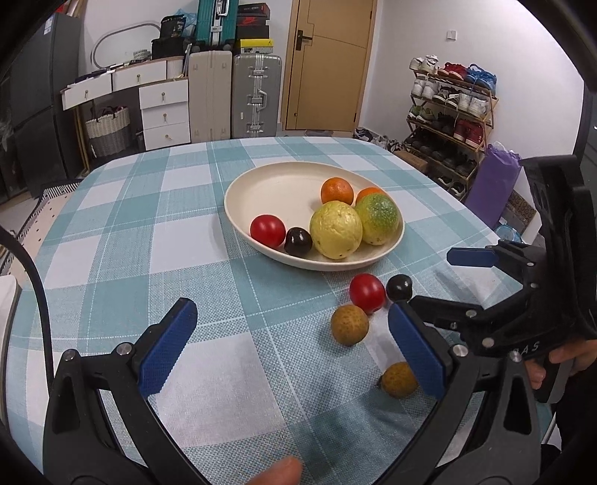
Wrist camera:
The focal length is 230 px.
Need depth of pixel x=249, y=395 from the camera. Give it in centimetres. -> about 11.4 cm
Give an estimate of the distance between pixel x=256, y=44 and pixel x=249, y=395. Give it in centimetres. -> about 183.6 cm
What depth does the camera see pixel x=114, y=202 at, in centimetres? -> about 25.1 cm
